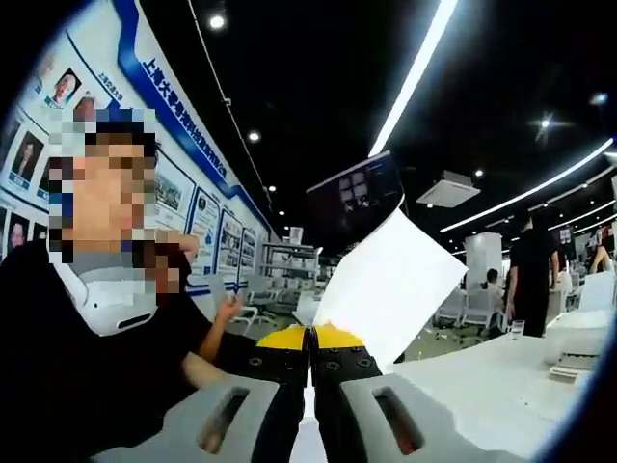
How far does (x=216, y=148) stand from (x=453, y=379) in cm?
288.6

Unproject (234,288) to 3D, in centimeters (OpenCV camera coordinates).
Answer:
(-129.2, 94.7, 328.5)

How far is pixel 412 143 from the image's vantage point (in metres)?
2.259

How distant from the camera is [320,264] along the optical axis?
199.03 inches

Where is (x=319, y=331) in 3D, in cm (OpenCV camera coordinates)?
(0.6, 5.2, 10.0)

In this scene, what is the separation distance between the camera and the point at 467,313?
2.171 meters

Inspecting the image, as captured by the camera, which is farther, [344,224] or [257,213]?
[257,213]

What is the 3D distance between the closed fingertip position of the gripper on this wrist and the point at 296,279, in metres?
4.965

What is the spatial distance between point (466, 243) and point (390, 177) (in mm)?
6175

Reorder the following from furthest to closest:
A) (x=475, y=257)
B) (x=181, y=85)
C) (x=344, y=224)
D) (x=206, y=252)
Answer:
(x=475, y=257) → (x=206, y=252) → (x=181, y=85) → (x=344, y=224)

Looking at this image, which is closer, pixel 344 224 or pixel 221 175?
pixel 344 224

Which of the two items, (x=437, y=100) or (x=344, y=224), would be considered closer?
(x=344, y=224)

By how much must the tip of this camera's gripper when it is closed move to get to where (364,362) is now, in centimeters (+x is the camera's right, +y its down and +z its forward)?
(1.1, -0.4, -6.0)

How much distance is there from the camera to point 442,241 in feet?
16.241

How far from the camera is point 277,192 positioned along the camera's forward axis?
4.265 metres

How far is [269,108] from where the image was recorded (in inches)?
80.62

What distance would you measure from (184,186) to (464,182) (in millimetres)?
3694

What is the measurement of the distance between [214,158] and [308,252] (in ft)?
11.343

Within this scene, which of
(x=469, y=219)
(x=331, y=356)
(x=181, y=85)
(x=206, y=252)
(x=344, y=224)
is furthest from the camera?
(x=469, y=219)

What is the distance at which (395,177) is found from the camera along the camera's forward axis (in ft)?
2.370

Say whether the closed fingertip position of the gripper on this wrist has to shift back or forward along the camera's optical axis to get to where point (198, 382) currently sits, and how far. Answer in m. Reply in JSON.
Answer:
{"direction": "forward", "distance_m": 0.224}

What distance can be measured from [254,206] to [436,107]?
3.801 meters

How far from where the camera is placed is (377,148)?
207.5 centimetres

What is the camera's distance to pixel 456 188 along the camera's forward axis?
8.173 ft

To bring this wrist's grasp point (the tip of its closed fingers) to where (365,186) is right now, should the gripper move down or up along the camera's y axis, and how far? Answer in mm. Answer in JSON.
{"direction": "up", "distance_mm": 263}

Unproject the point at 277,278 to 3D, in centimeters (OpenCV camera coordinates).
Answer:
(-80.0, 110.0, 498.2)

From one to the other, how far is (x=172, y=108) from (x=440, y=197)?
12.485 ft
